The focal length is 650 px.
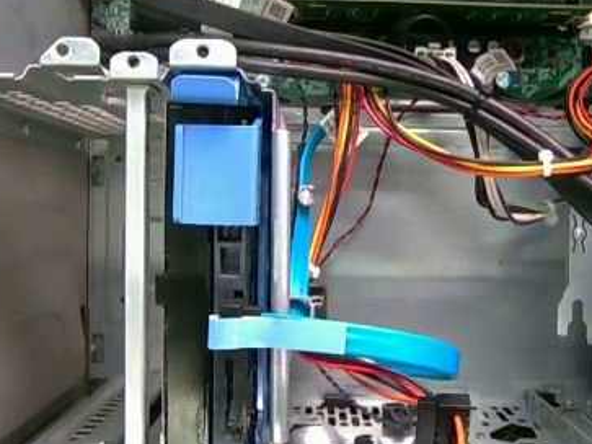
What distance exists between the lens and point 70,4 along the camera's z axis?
291mm

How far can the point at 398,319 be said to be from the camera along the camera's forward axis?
32.4cm

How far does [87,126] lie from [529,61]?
207 millimetres

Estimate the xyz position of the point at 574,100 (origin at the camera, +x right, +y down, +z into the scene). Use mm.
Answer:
(123, -54, 277)

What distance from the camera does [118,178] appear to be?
1.067 feet

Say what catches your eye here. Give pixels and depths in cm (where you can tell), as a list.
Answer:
- loose blue cable (356, 345)
- disk (193, 276): 17.4 cm

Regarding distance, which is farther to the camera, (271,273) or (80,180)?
(80,180)

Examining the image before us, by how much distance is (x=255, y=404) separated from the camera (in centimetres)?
18.1

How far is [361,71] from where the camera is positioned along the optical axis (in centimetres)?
24.3

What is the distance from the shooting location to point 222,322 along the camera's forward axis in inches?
6.32

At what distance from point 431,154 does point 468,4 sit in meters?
0.078

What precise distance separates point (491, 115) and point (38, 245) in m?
0.185

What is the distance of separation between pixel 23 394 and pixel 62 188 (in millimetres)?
91

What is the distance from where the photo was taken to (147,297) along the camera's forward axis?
177 mm

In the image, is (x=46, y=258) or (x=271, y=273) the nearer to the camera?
(x=271, y=273)

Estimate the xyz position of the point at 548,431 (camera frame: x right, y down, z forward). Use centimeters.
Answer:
(11.2, 9.3, 27.8)

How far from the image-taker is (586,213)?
22.6 cm

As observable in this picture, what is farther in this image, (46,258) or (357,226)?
(357,226)
